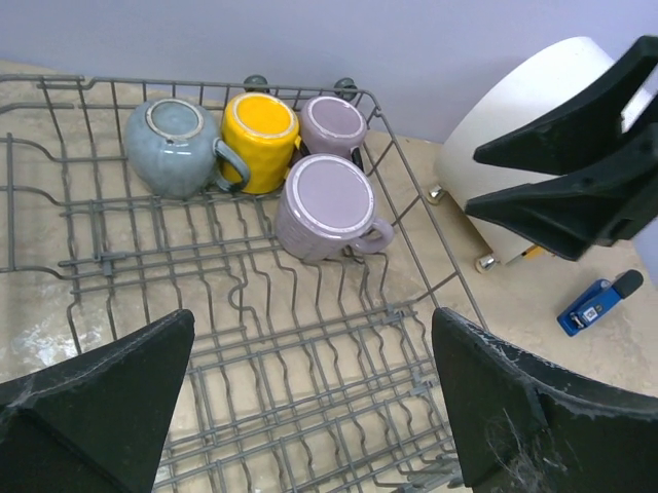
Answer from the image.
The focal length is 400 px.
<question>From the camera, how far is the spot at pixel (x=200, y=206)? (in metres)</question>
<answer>0.465</answer>
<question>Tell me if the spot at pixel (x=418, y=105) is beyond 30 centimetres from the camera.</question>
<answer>yes</answer>
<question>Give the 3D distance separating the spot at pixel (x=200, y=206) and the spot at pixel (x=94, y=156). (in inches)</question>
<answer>5.1</answer>
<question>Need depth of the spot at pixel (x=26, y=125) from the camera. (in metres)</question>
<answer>0.438</answer>
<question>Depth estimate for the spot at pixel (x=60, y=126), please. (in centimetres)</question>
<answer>45.1</answer>
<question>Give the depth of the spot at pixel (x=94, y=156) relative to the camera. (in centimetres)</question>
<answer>44.7</answer>
